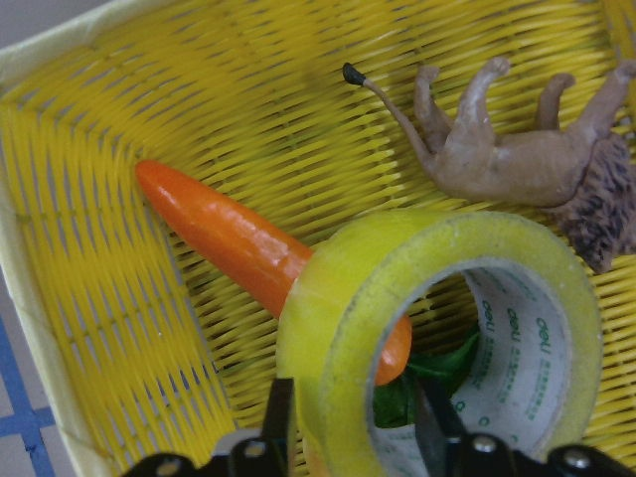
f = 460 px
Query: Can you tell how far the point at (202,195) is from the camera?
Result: Around 19.4cm.
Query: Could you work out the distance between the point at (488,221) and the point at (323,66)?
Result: Around 10.7cm.
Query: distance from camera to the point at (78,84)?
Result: Around 17.6cm.
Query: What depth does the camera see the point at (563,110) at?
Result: Around 19.8cm.
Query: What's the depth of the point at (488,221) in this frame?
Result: Around 14.2cm.
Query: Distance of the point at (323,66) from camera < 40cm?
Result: Yes.
